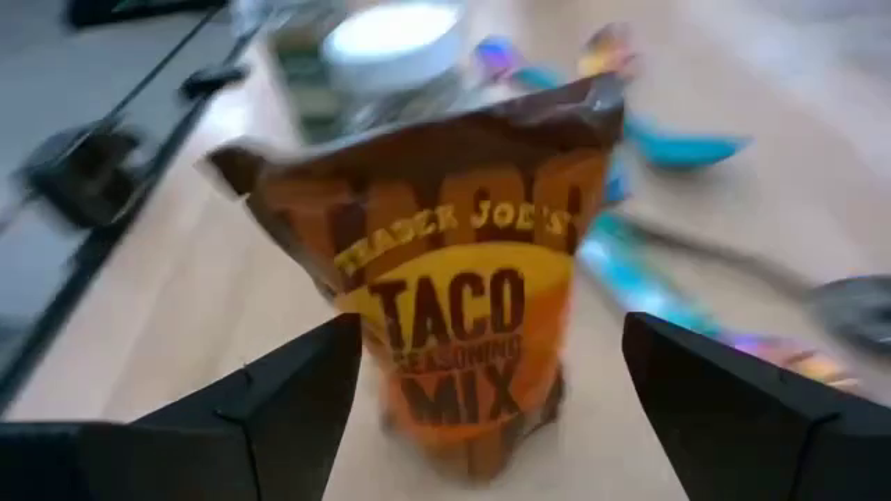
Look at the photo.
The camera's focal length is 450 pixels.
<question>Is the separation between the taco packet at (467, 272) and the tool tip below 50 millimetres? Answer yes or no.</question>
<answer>yes</answer>
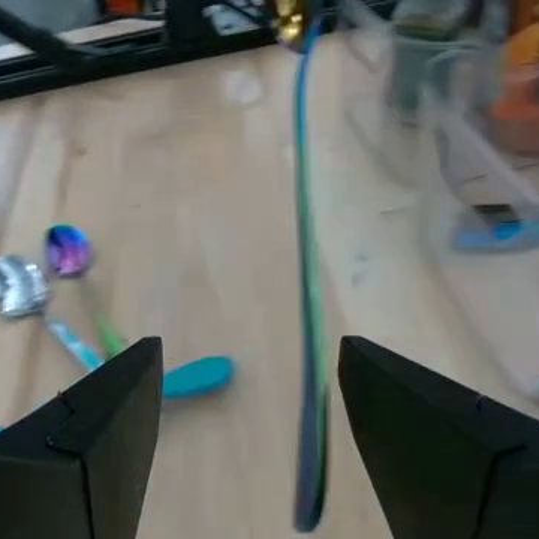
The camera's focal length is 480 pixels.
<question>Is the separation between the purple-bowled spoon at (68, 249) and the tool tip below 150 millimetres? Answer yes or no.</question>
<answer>no</answer>
